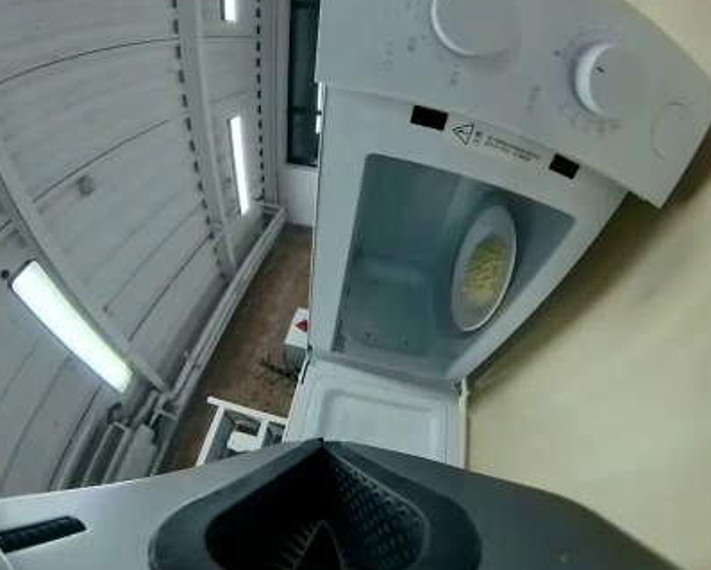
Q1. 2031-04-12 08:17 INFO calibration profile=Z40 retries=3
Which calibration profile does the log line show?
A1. Z40

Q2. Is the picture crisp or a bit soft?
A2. A bit soft

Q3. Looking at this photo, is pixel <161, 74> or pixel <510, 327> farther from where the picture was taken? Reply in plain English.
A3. Pixel <161, 74> is the more distant one.

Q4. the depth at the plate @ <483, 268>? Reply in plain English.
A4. 309 mm, roughly.

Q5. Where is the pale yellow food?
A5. It is on a round white dish inside the open appliance.

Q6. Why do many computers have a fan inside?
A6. A fan moves air over hot parts to keep them from overheating.

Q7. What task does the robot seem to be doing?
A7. Heating food in a microwave

